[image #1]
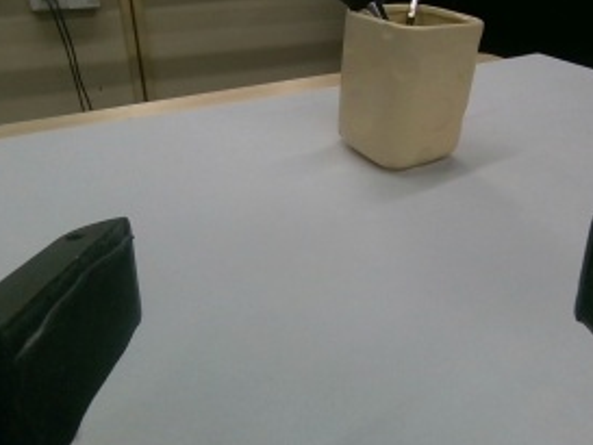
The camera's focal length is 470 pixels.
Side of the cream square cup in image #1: right.
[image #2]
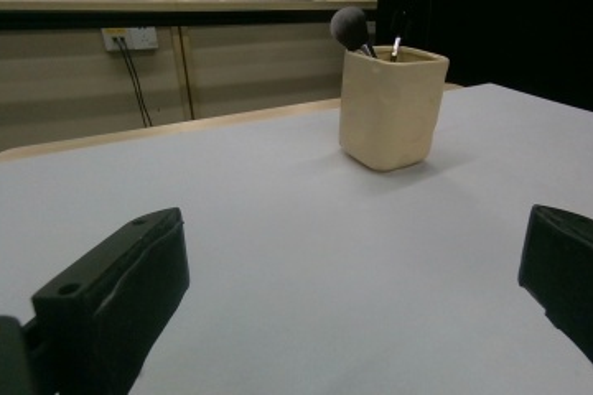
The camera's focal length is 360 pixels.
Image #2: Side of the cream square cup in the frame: right.
